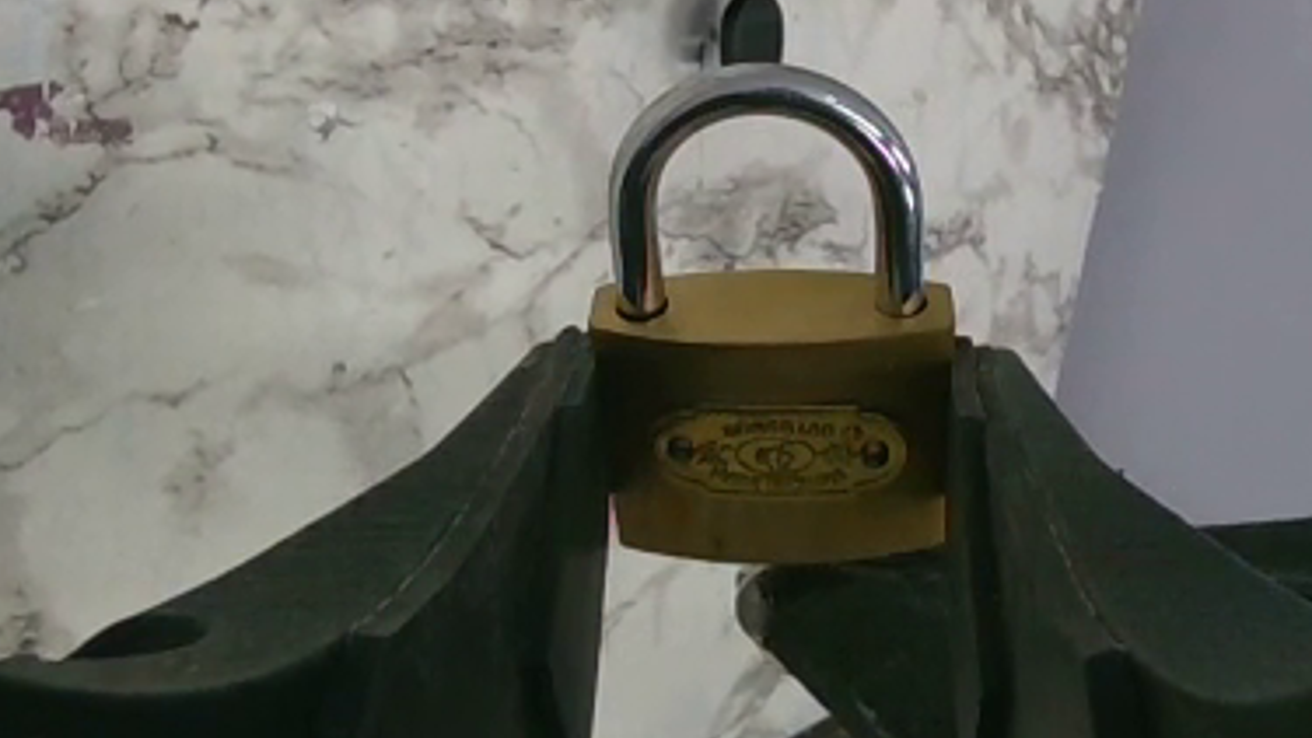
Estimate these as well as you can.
Input: Looking at the brass padlock @ (774, 400), how wide is it? Tell me briefly.
Output: In reality, the brass padlock @ (774, 400) is 1.4 inches wide.
Input: I'd like the distance from the camera to the brass padlock @ (774, 400). Tell me briefly.
Output: In this image, the depth of the brass padlock @ (774, 400) is roughly 5.4 inches.
